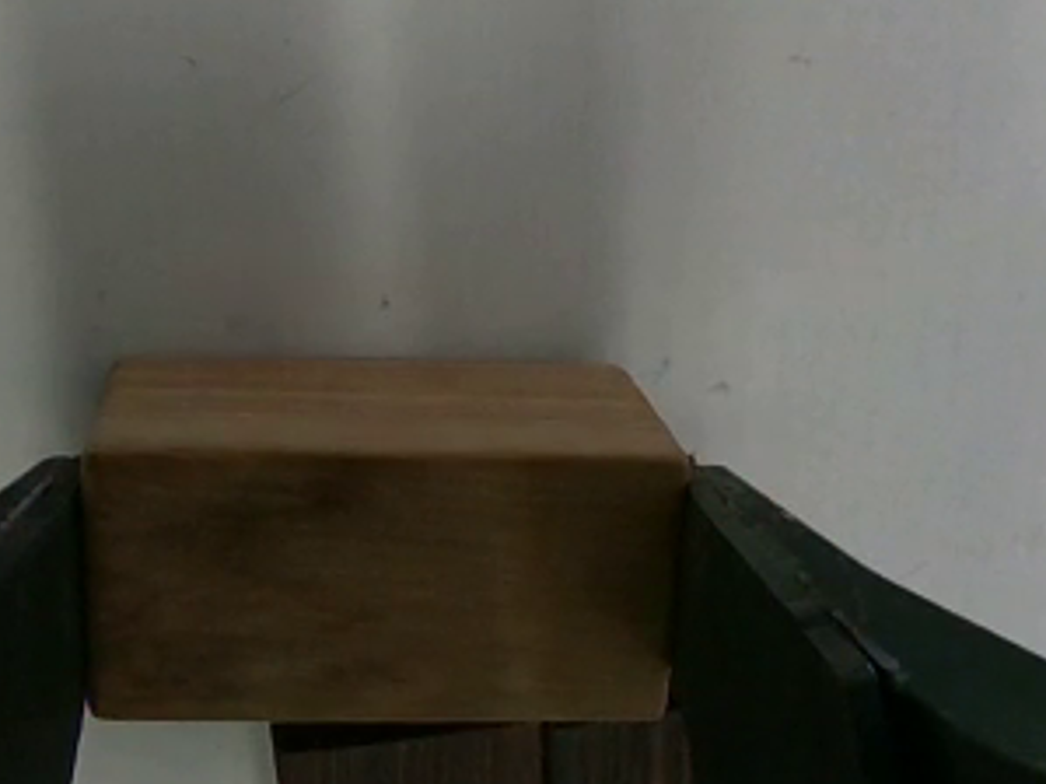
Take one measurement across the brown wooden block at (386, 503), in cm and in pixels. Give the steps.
True size ≈ 3.9 cm
Opposite edges: (386, 362), (386, 719)
Size in the image = 719 - 362 = 357 px
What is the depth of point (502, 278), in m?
0.161
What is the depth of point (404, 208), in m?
0.156
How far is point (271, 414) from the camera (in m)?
0.143
